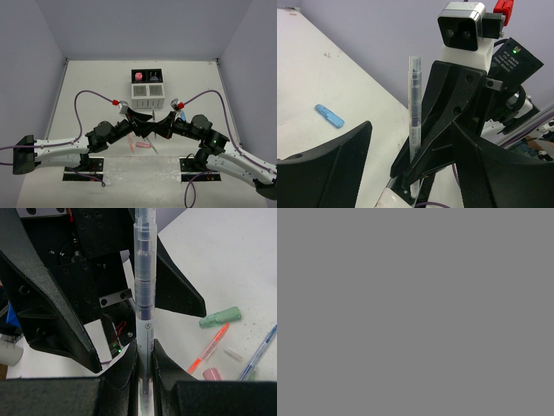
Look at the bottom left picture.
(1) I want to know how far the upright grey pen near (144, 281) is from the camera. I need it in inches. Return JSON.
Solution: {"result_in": 3.8}
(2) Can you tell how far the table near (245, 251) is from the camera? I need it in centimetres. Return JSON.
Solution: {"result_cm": 45.6}
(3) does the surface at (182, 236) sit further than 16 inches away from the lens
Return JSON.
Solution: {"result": true}
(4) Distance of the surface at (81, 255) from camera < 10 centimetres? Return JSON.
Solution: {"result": false}
